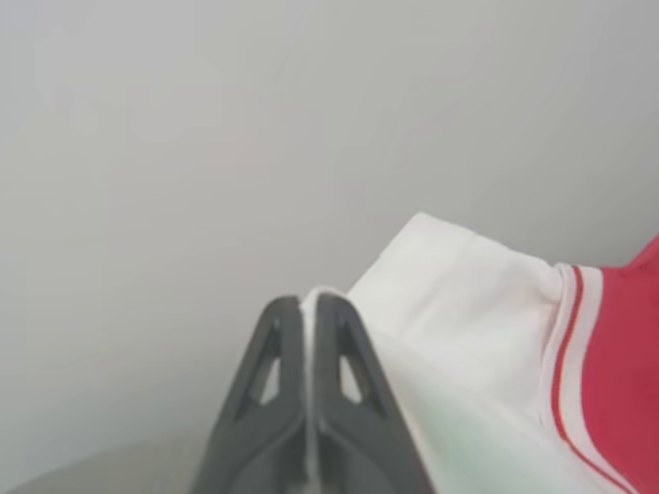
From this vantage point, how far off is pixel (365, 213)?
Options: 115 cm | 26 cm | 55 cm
55 cm
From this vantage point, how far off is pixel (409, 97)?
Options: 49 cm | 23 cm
49 cm
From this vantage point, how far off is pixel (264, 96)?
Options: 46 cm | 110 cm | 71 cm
46 cm
